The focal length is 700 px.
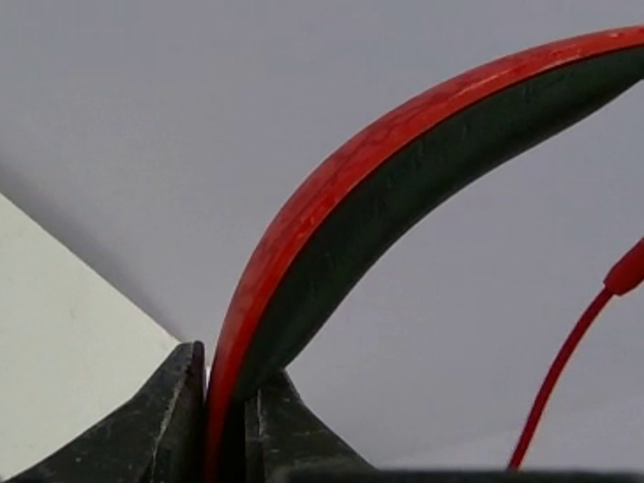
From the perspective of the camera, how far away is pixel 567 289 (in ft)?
2.387

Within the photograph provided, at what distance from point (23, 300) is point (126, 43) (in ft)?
0.812

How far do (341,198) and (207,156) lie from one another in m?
0.521

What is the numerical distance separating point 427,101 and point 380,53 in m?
0.451

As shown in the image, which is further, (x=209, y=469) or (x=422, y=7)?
(x=422, y=7)

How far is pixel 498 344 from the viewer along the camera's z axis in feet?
2.583

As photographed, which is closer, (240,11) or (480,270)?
(240,11)

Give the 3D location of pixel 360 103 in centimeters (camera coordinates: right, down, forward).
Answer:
(3.1, -11.2, 58.0)

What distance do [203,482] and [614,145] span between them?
0.573 m

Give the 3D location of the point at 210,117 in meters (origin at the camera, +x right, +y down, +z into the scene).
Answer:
(-0.095, -0.105, 0.589)

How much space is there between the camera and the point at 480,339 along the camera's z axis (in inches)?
30.82

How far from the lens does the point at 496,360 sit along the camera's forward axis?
0.807 metres

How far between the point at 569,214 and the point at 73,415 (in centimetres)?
48.8

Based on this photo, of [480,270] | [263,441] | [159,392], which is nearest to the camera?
[263,441]

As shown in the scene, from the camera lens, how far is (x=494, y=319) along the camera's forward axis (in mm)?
759

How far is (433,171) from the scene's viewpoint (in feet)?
0.378

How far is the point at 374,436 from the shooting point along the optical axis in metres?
0.918

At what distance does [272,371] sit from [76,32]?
19.52 inches

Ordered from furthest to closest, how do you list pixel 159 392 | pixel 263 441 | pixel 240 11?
pixel 240 11
pixel 159 392
pixel 263 441

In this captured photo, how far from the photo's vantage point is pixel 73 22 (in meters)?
0.530

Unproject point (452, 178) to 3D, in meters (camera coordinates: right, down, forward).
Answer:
(0.021, -0.010, 0.117)

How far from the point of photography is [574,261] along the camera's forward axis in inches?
27.56

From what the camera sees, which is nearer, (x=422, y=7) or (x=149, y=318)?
(x=422, y=7)
